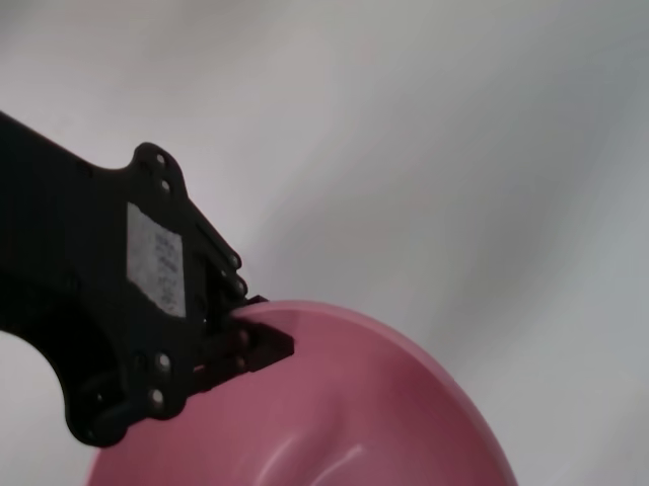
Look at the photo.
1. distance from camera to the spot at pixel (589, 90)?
About 12.6 in.
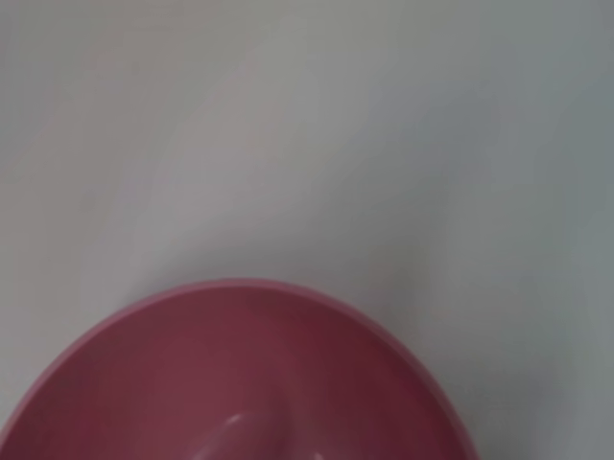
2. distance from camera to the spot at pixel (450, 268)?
About 9.9 in.
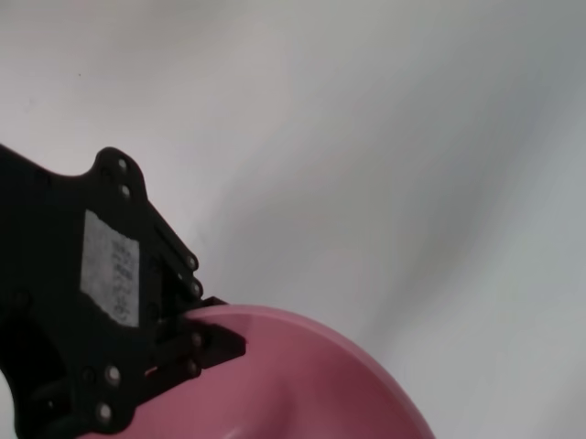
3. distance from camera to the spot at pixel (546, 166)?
About 12.5 in.
